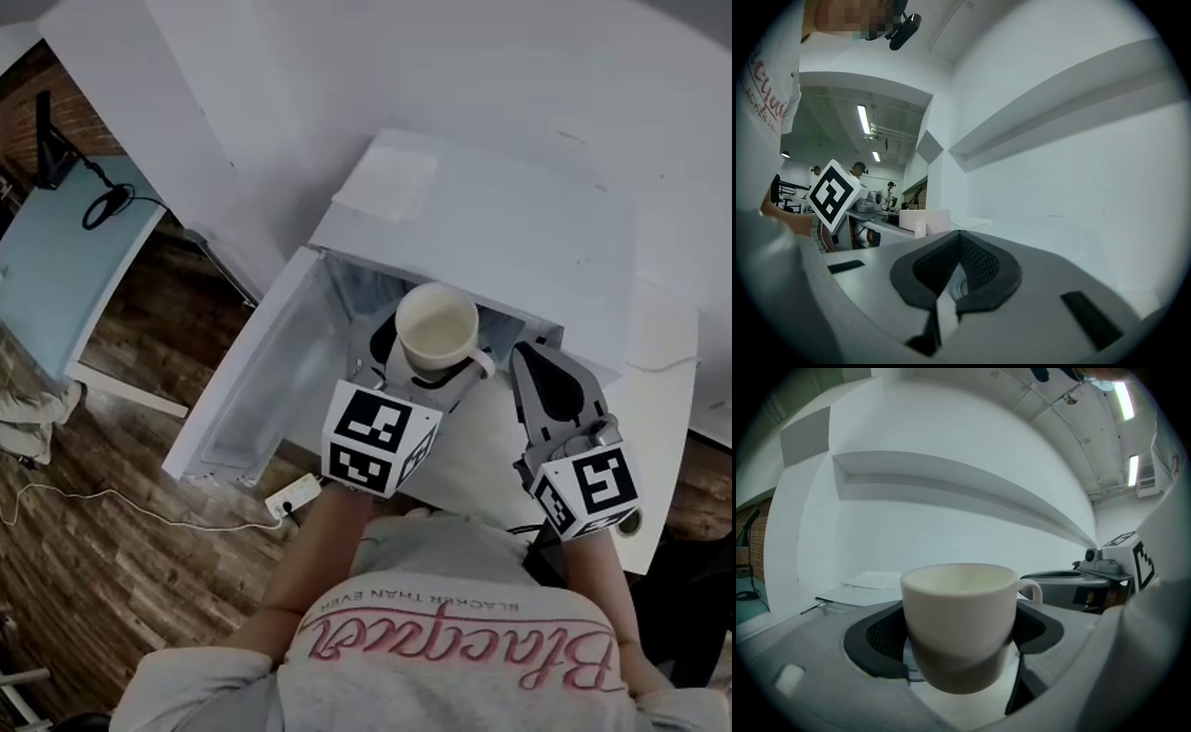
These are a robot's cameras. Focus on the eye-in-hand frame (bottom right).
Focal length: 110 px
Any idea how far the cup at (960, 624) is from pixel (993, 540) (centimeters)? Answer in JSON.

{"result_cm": 60.4}

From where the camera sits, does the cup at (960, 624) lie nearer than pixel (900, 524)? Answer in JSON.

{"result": true}

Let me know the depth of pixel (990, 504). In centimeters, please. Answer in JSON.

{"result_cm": 61.8}

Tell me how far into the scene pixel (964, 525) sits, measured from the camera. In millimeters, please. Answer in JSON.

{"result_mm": 554}

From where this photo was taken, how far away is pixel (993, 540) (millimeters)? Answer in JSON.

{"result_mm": 615}

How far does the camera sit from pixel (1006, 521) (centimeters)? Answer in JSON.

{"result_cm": 65.8}

